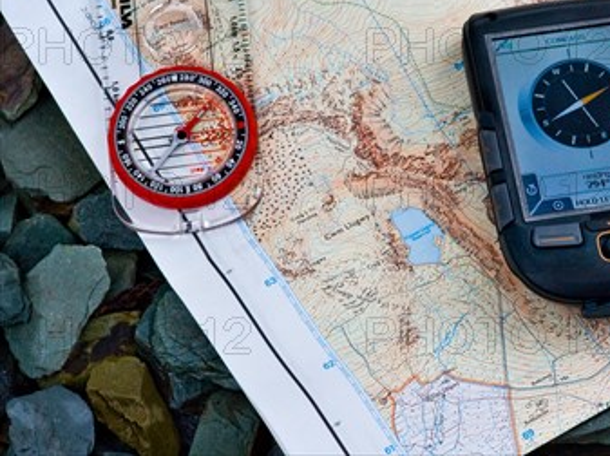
> What's the distance to the compass ruler scale from the camera position in mm? A rough figure will do. Number only.
836
> Before I do anything, I need to know how wide the magnetic compass at (183, 138) is. Give it in mm. A rough figure will do. Number only.
62
